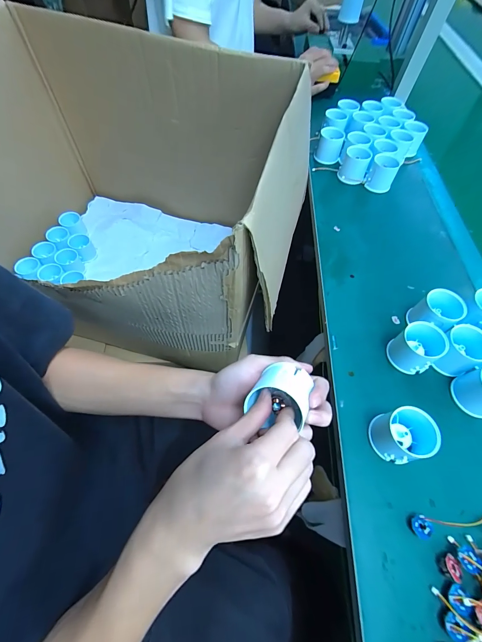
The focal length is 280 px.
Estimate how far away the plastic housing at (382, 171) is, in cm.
58.1
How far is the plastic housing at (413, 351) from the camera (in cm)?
38.0
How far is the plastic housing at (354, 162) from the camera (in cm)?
59.6
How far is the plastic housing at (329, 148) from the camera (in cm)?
63.0
